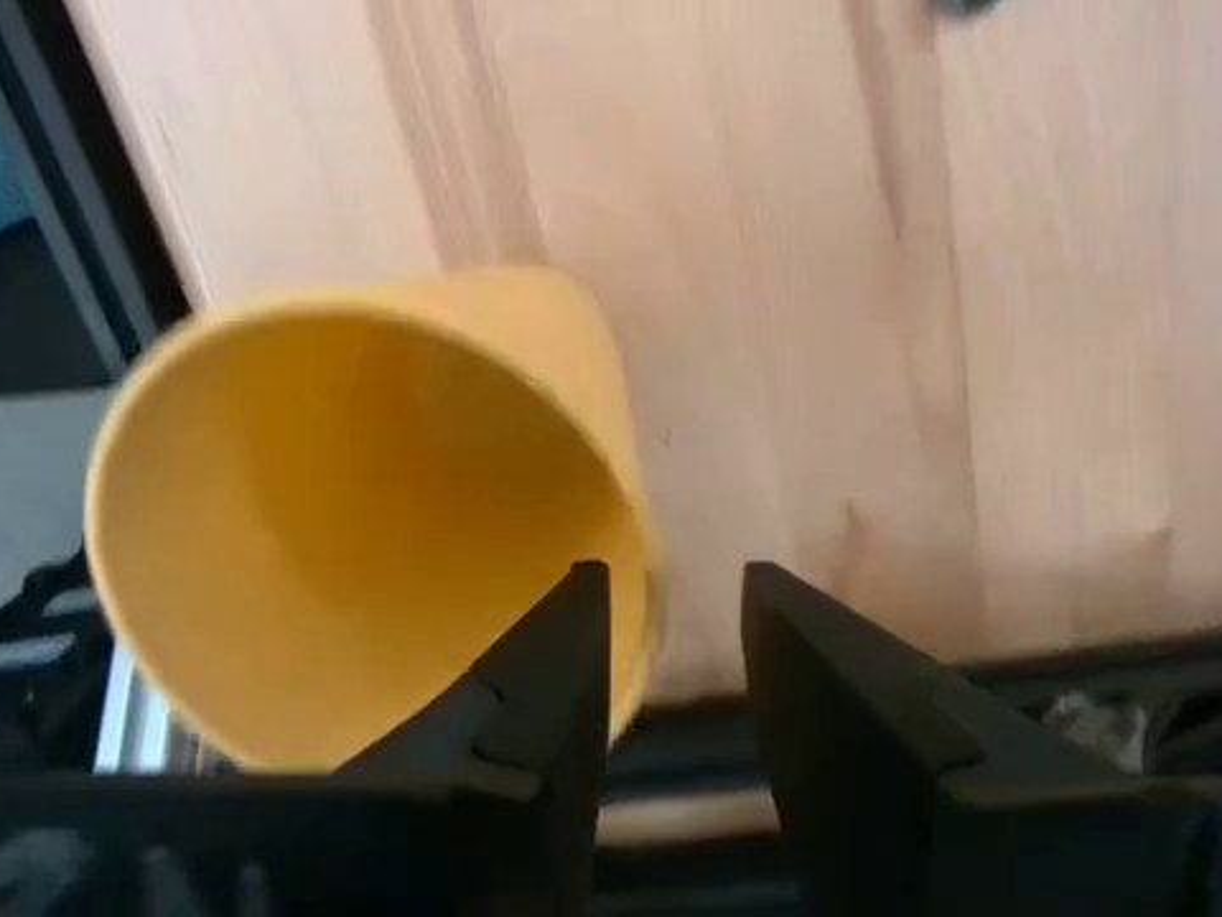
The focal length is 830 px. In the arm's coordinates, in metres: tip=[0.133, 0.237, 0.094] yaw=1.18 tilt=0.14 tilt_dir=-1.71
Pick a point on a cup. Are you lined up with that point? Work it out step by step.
Cup: pixel (344, 513)
Spot straight below the gripper: (709, 377)
Error right in the image ≈ -0.065 m
Error up in the image ≈ -0.011 m
Image right, in the arm's axes = (cos(yaw), sin(yaw)) = (cos(1.18), sin(1.18)) = (0.381, 0.925)
Image up, in the arm's axes = (-sin(yaw), cos(yaw)) = (-0.925, 0.381)
Move = error right × image right + error up × image up = -0.065 × (0.381, 0.925) + (-0.011) × (-0.925, 0.381) = (-0.015, -0.064) m
Goal = tip + move = (0.133, 0.237) + (-0.015, -0.064) = (0.118, 0.173) m
Distance to move = √((-0.015)² + (-0.064)²) = 0.066 m
Lined up (within 0.02 m)? 0.066 ≥ 0.02, so no
